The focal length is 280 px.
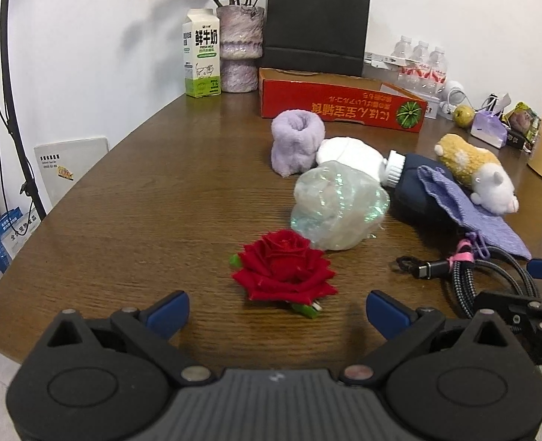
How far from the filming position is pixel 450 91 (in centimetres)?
66.2

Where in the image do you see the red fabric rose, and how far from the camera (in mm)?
(282, 270), 148 mm

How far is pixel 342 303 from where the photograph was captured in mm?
167

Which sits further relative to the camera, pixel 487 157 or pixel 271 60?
pixel 271 60

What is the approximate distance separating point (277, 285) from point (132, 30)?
0.91 meters

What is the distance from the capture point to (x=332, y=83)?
635 mm

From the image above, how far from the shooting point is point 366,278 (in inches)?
7.21

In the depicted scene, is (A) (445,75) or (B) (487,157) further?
(A) (445,75)

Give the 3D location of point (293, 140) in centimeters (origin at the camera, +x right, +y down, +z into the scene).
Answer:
(2.2, -7.9, 26.6)

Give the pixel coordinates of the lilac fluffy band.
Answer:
[297,145]

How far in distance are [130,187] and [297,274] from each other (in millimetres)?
215

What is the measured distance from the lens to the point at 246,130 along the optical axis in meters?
0.42

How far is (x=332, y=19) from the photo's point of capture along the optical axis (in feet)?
1.79

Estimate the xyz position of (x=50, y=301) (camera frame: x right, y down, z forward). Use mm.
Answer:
(-159, 57, 146)

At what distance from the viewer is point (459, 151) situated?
0.28m

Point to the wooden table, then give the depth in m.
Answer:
[131, 206], 0.242 m

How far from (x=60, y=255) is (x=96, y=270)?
47mm

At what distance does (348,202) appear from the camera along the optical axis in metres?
0.17

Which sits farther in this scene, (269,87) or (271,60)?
(271,60)

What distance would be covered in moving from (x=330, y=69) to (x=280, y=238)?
24.62 inches

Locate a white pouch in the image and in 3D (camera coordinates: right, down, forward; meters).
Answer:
[349,156], at (0.085, -0.070, 0.290)
